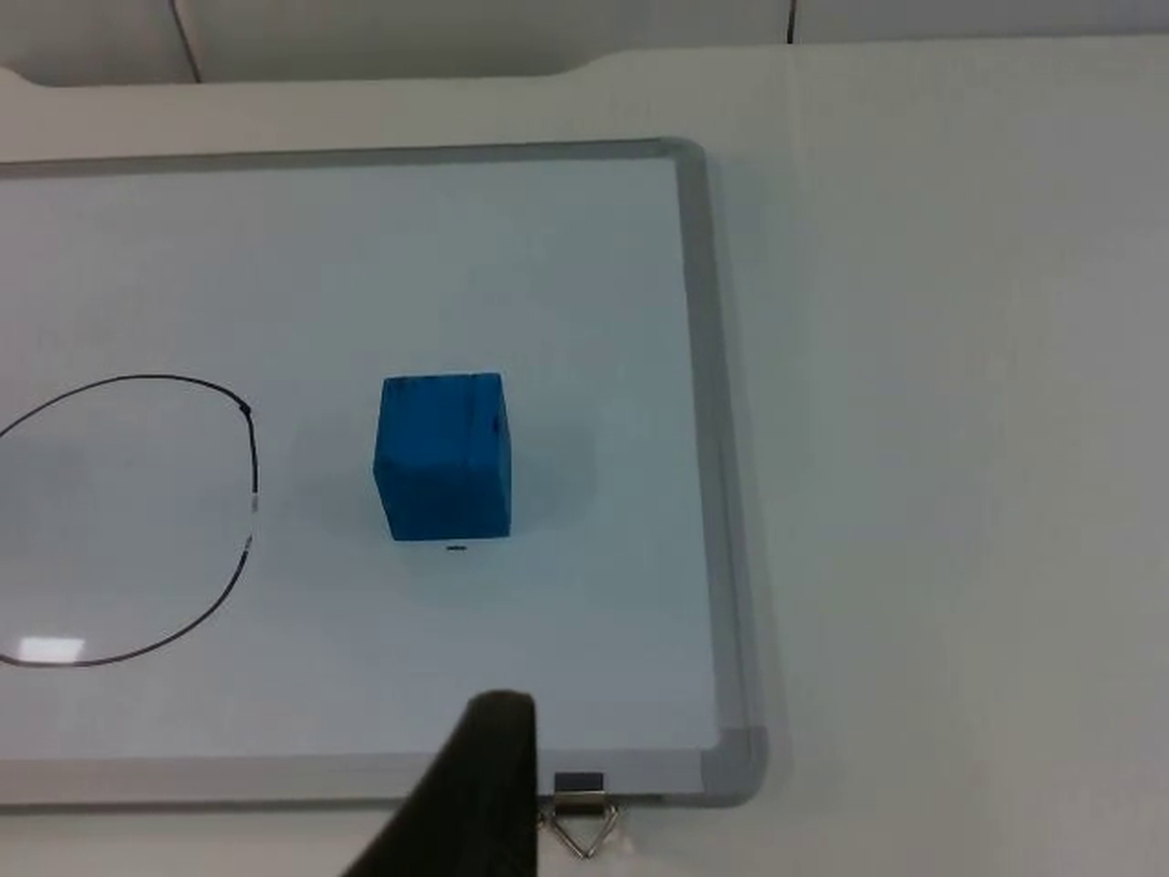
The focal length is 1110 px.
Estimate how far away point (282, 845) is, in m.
0.391
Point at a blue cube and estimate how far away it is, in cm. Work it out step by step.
Location: (444, 443)
Endpoints: (438, 377), (445, 539)
Apparent size = √((445 − 438)² + (539 − 377)²) = 162 px
Actual size ≈ 6.7 cm
Depth = focal length × actual size ÷ apparent size = 1110 × 6.7 ÷ 162 = 45.9 cm
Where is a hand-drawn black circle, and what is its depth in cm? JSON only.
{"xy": [123, 379], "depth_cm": 53.6}
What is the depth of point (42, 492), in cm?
49.4
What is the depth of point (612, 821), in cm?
38.8
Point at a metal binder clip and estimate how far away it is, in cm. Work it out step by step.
Location: (578, 799)
Endpoints: (558, 839), (602, 778)
Apparent size = √((602 − 558)² + (839 − 778)²) = 75 px
Actual size ≈ 2.5 cm
Depth = focal length × actual size ÷ apparent size = 1110 × 2.5 ÷ 75 = 37.0 cm
